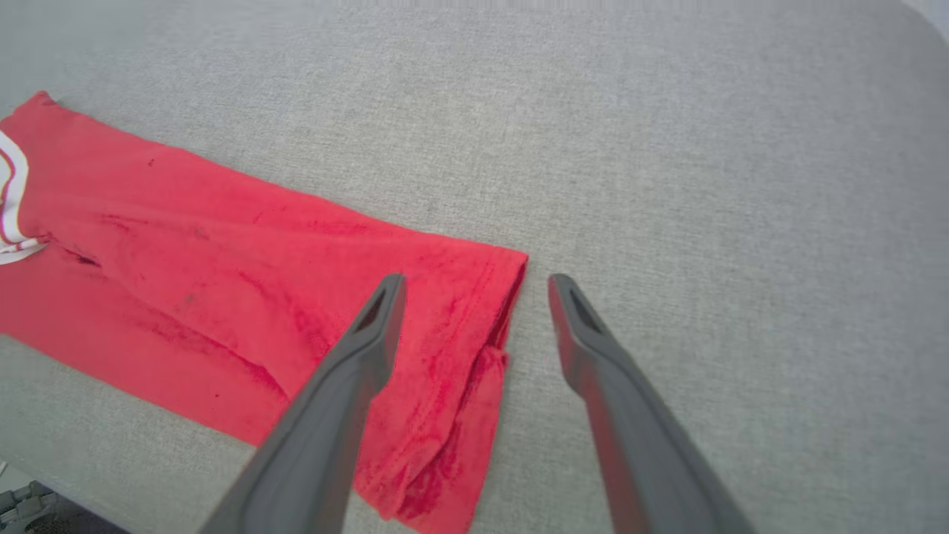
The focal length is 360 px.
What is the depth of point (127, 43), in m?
0.327
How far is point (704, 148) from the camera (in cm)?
20.7
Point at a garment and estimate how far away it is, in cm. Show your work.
Pixel: (193, 275)
Endpoints: (201, 423), (280, 187)
Apparent size = √((280 - 201)² + (423 - 187)²) = 249 px
Actual size ≈ 13.5 cm
Distance = focal length · actual size / apparent size = 360 · 13.5 / 249 = 19.5 cm
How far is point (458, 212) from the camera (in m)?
0.204
